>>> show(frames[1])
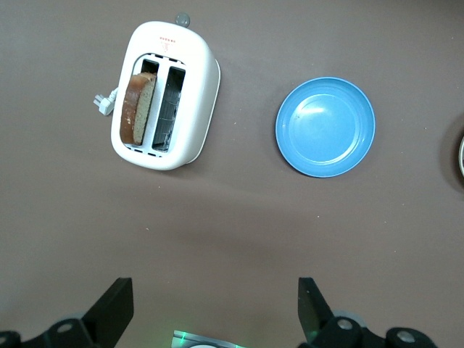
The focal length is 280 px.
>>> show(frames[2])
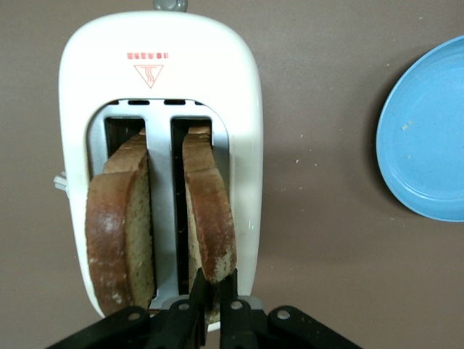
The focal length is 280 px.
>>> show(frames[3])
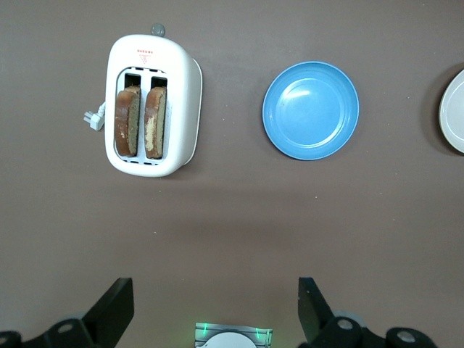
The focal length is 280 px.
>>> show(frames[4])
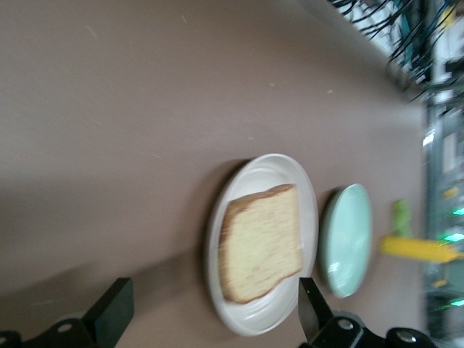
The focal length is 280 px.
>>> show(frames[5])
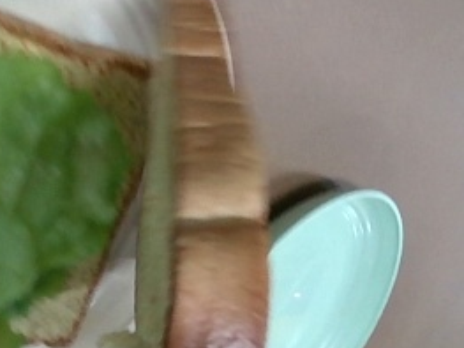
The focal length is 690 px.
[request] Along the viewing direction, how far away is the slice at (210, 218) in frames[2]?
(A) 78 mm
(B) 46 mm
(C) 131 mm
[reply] C
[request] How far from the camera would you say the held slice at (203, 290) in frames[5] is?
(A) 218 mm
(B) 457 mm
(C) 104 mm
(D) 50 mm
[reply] C
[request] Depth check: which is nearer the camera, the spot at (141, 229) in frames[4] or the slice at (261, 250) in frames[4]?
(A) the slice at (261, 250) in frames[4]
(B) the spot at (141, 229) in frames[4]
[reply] B
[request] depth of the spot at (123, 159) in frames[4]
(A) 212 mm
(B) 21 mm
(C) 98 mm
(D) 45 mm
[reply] A
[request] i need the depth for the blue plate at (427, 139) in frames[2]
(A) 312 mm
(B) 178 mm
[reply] A
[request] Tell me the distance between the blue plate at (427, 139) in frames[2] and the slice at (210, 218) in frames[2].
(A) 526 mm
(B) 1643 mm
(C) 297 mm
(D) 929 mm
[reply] C
